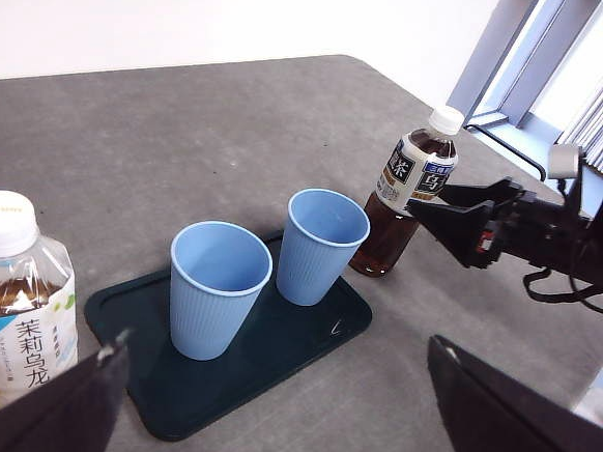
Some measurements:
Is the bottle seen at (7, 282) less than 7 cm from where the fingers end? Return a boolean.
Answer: false
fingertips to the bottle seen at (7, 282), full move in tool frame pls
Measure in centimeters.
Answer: left: 13.5, then down: 3.1, then forward: 10.6
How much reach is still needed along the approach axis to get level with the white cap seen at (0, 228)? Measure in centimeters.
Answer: 10.0
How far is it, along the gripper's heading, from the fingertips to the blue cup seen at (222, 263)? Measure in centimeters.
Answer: 29.0
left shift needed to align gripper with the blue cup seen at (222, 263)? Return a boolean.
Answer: true
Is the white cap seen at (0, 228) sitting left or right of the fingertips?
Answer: left
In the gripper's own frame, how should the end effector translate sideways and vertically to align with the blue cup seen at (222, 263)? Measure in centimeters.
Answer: left: 5.3, then down: 10.1
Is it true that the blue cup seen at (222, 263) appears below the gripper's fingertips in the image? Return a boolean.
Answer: false
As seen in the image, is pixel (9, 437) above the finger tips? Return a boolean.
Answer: false
